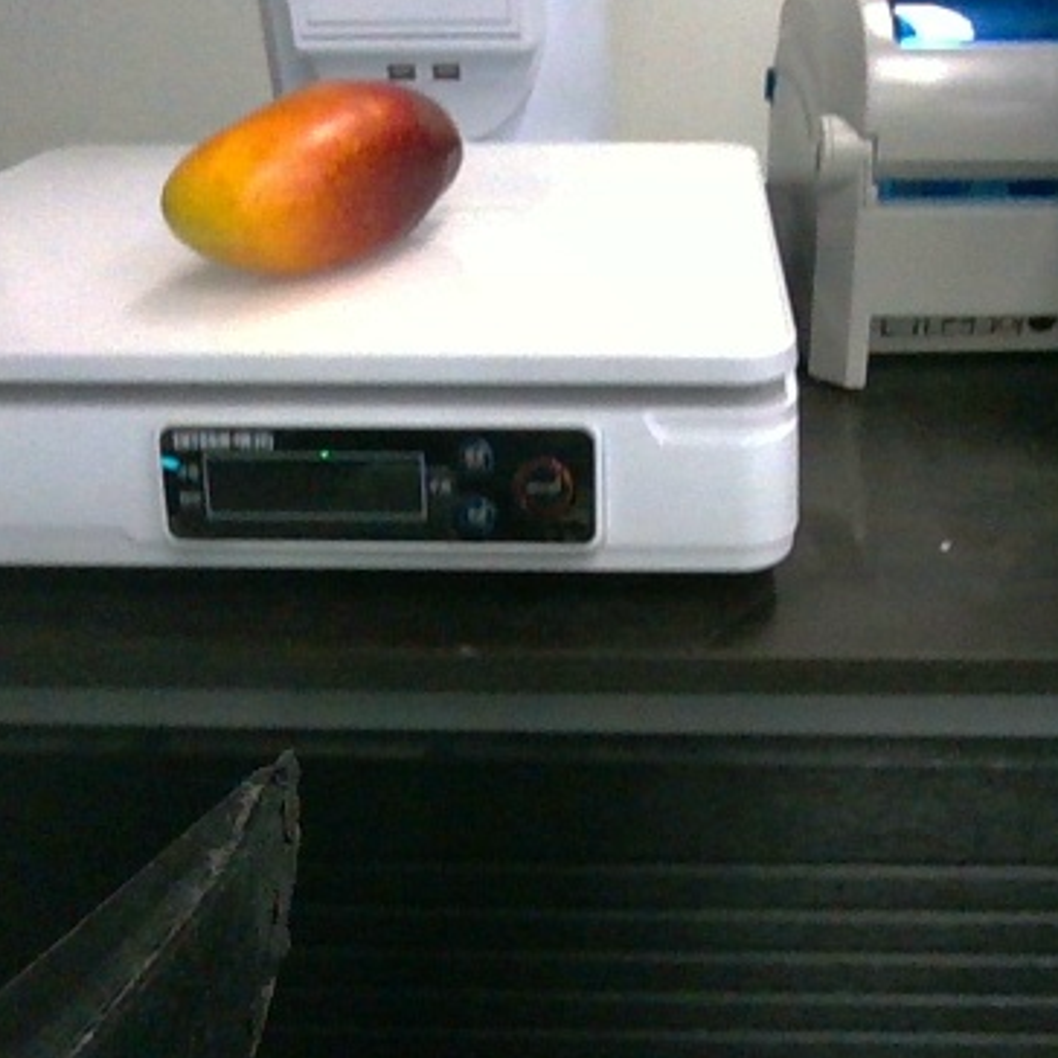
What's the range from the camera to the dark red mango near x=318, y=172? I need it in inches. 15.0 in.
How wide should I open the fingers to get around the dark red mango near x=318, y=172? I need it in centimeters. 5.7 cm.
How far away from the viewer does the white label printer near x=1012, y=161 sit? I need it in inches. 19.2 in.
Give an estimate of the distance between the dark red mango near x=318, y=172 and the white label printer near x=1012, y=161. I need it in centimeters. 28.4 cm.
